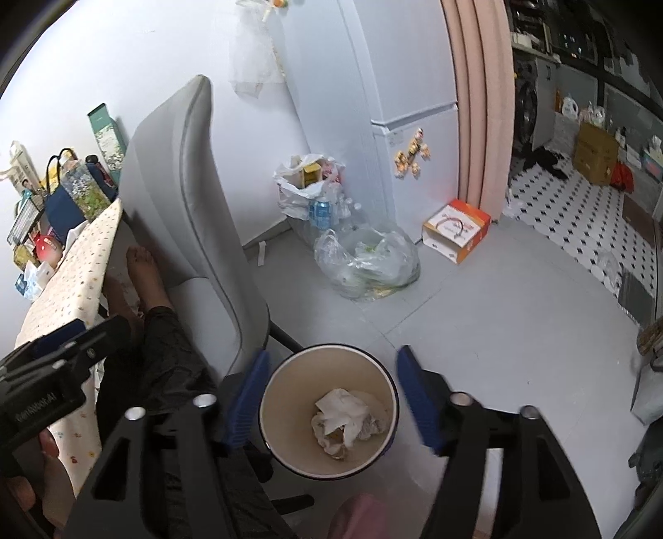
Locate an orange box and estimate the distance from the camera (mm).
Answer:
(456, 231), 949 mm

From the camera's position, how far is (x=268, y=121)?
948mm

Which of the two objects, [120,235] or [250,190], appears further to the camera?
[250,190]

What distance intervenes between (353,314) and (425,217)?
0.52 metres

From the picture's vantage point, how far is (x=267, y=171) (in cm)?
110.9

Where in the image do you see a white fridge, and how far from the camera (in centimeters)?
(414,124), 69.0 centimeters

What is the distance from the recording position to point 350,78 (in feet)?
1.91

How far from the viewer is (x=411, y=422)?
0.67 metres

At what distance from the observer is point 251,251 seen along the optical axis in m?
1.34

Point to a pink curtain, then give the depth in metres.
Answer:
(480, 103), 0.650 metres

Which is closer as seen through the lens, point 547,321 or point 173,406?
point 173,406

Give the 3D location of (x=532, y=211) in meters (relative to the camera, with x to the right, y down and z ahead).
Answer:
(1.126, -0.407, 1.050)

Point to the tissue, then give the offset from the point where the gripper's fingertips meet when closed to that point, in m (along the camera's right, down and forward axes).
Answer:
(346,417), offset (0.036, 0.288, 0.433)

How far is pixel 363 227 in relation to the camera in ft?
3.19

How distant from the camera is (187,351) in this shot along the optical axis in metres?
0.43

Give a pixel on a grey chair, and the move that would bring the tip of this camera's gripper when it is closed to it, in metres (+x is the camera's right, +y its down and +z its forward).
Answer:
[186,216], offset (-0.196, -0.129, 0.167)

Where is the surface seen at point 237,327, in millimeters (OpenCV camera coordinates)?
(-175, 80, 449)

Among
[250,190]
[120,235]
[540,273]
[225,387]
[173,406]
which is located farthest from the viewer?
[250,190]

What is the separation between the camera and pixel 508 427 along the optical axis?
0.196 ft

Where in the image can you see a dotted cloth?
(78, 270)

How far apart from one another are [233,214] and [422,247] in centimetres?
91.9

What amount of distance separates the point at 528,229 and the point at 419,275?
697mm

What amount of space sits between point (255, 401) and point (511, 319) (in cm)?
98.0
